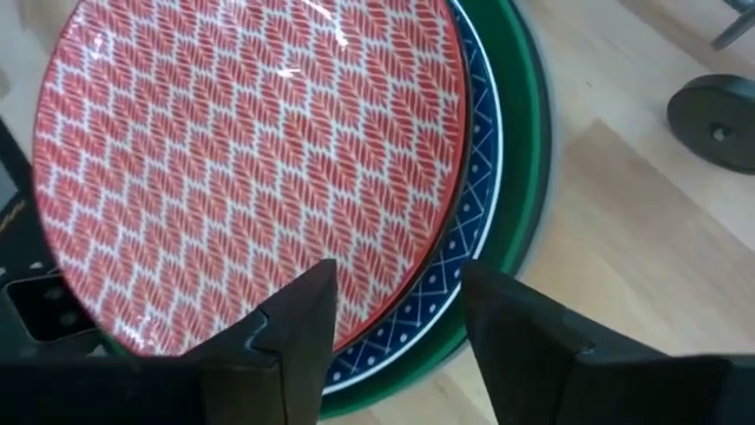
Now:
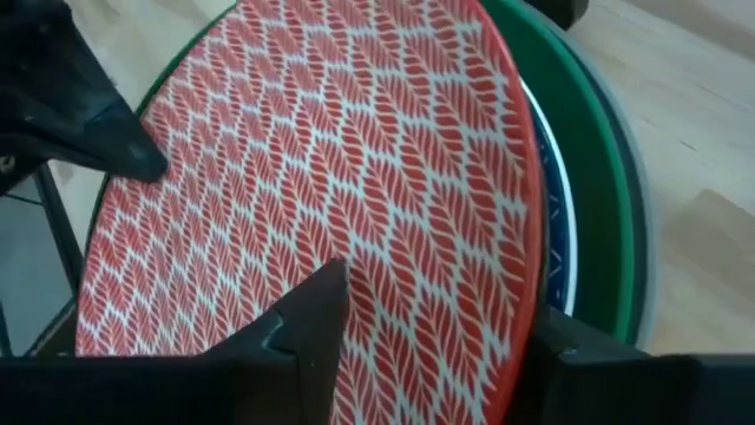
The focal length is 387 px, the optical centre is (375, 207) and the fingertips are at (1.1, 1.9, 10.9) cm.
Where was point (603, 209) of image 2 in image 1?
[522, 127]
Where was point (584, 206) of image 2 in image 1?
[508, 125]
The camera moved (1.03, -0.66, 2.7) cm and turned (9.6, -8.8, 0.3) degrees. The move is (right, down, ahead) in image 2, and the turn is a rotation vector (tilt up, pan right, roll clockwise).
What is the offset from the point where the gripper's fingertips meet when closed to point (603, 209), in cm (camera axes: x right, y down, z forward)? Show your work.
Same point in image 1: (522, 127)
Lens distortion: small, but the point shifts too little to triangulate reliably
Estimated depth ≈ 10.8 cm
Right of the camera = (x - centre x) · depth / focal length = (603 - 375) · 10.8 / 387 = 6.4 cm
Down from the camera = (y - centre y) · depth / focal length = (209 - 207) · 10.8 / 387 = 0.1 cm
From the fingertips = (right, down, depth) - fingertips = (6.4, 0.1, 10.8) - (1.1, 1.9, 10.9) = (5.3, -1.8, -0.1) cm
Would the fingertips close on that exact spot? no
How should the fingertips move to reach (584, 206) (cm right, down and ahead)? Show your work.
Same point in image 1: (508, 125)
Lens distortion: small
Without the rotation = (508, 125) rotated by (-9.6, 8.8, -0.3) degrees = (575, 187)
Parallax in y = 187 - 206 = -19 px
Pixels from centre = 187 - 207 = -20 px
Depth = (focal length · move down - pixels from centre · move ahead) / parallax = (387 · (-0.66) - (-20) · 2.7) / (-19) = (-255.42 - (-54)) / (-19) = -201.42 / (-19) = 10.6 cm
Right of the camera = (x - centre x) · depth / focal length = (584 - 375) · 10.6 / 387 = 5.7 cm
Down from the camera = (y - centre y) · depth / focal length = (206 - 207) · 10.6 / 387 = 0.0 cm
From the fingertips = (right, down, depth) - fingertips = (5.7, 0.0, 10.6) - (1.1, 1.9, 10.9) = (4.6, -1.9, -0.3) cm
Would the fingertips close on that exact spot? no
